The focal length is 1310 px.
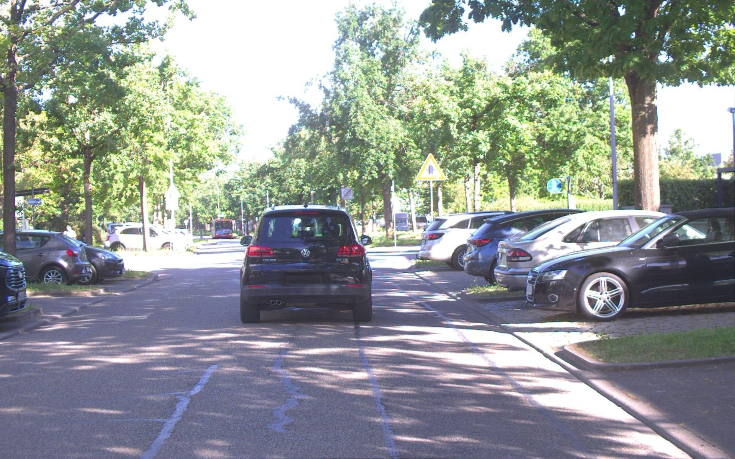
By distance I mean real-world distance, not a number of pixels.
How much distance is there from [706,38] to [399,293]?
24.0 ft

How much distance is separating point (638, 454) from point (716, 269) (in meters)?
9.26

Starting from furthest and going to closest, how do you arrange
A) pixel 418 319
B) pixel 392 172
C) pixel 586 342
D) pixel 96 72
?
pixel 392 172, pixel 96 72, pixel 418 319, pixel 586 342

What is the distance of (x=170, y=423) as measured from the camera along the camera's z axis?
9.76m

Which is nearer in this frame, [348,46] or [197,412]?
[197,412]

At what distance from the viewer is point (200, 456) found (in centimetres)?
834

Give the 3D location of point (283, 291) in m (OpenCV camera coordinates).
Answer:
(-1.07, 0.88, 17.33)

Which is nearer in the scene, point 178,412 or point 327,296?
point 178,412

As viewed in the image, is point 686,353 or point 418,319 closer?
point 686,353

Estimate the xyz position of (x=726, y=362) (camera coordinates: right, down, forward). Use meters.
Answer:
(3.31, 1.26, 12.03)

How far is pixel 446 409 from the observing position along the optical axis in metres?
10.2

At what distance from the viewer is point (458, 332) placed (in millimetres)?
16926

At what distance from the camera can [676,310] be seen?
1837 centimetres

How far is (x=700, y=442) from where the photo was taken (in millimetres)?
8637

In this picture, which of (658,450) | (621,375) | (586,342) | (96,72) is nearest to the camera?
(658,450)

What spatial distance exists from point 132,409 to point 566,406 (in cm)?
349

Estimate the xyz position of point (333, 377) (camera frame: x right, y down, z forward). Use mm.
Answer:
(-295, 1413, 12192)

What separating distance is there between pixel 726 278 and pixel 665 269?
83 centimetres

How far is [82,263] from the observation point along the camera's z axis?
31027 millimetres

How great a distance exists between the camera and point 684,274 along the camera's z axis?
668 inches

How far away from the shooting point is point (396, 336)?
16440 millimetres

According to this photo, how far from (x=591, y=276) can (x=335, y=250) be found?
11.0ft

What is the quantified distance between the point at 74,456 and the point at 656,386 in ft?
17.0
